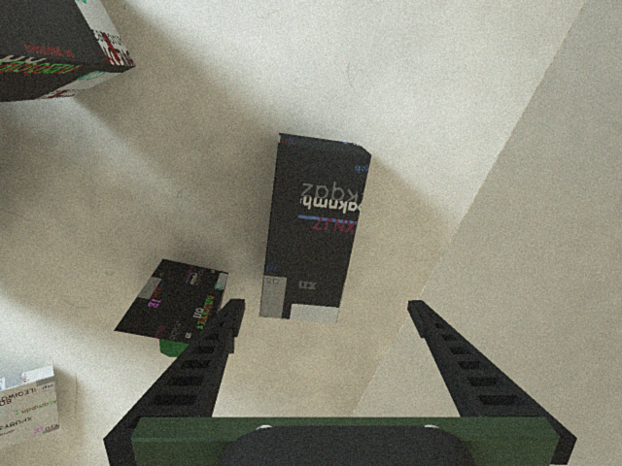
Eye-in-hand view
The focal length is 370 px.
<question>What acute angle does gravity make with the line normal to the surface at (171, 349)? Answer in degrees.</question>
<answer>2</answer>
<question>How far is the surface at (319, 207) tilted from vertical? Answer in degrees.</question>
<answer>90</answer>
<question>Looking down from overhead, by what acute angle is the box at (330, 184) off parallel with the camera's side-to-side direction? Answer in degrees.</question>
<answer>82</answer>
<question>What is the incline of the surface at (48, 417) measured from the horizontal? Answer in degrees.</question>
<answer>34</answer>
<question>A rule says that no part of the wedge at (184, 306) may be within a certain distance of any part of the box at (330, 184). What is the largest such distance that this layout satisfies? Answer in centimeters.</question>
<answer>2.3</answer>
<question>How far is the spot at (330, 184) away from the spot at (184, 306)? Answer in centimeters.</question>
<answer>10.2</answer>
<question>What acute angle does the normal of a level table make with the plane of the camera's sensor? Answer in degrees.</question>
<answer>67</answer>
